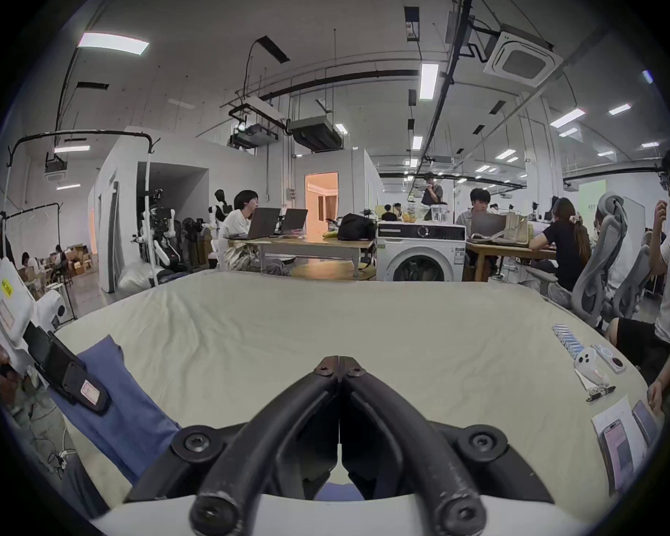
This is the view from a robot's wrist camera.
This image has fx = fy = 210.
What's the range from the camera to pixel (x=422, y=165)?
261.3 inches
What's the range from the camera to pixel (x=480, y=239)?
43.8 inches
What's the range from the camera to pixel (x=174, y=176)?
148.2 inches
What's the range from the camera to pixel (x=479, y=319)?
20.9 inches
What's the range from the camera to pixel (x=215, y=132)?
168.0 inches
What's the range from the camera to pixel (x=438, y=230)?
45.6 inches
